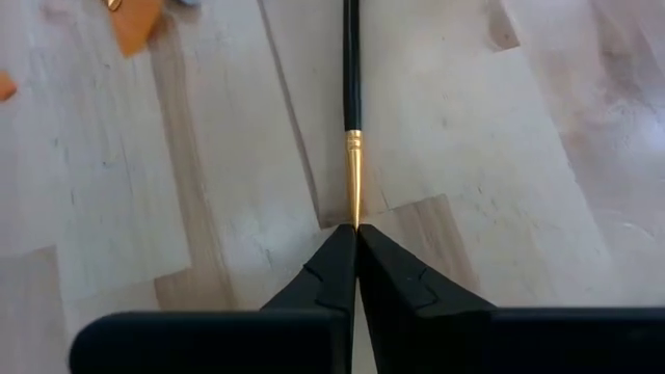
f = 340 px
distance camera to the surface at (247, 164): 11.6 cm.
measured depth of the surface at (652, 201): 11.2 cm.
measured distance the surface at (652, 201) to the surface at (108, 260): 18.2 cm.
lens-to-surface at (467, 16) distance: 12.4 cm.
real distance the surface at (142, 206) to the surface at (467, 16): 13.4 cm.
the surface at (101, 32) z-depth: 12.6 cm.
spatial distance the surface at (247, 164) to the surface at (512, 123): 9.3 cm.
